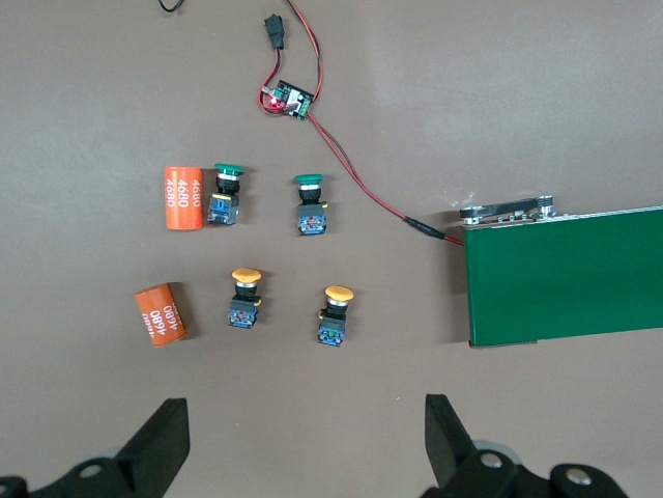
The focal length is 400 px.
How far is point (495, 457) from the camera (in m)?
0.104
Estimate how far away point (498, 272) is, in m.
0.489
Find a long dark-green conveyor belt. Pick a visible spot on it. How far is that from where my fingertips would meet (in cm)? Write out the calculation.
Where the fingertips would meet: at (309, 405), depth: about 16.4 cm
Long dark-green conveyor belt: at (566, 275), depth: about 48.5 cm
Forward = object depth - fingertip depth = 48.5 - 16.4 = 32.1 cm
Right of the fingertips: about 29.2 cm
Down from the fingertips: about -3.6 cm
Distance = sqrt(forward^2 + right^2 + down^2) = sqrt(32.1^2 + 29.2^2 + (-3.6)^2) = 43.5 cm
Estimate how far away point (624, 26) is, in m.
0.494
